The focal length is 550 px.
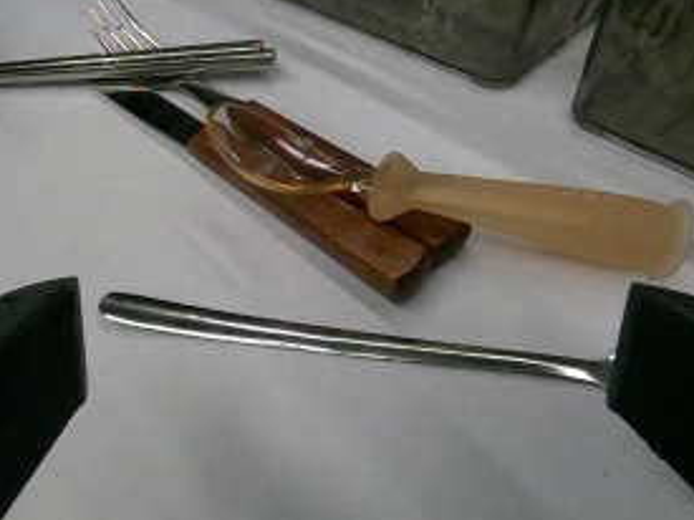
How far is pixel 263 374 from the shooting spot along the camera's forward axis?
139 mm

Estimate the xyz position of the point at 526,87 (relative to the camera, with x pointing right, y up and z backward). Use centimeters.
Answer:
(6.4, 6.3, -20.6)

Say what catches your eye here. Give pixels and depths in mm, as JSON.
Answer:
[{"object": "translucent-handled spoon", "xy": [523, 210], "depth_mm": 146}]

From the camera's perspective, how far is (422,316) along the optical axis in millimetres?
148

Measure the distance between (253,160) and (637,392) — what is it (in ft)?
0.398

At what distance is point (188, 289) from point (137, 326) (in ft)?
0.058

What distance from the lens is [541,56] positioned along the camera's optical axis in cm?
21.1

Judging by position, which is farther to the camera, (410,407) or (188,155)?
(188,155)

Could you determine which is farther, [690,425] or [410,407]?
[410,407]

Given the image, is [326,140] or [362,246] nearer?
[362,246]

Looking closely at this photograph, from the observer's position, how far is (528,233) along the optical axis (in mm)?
149

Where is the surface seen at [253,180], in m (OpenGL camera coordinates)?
(-0.028, 0.024, -0.161)

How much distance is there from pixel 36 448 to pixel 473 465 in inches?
3.53

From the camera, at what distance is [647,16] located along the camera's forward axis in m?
0.158

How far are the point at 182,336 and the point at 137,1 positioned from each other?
21.4 cm

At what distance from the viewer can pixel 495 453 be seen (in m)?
0.125

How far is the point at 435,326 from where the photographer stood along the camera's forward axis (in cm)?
14.6

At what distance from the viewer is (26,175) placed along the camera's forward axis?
194 millimetres
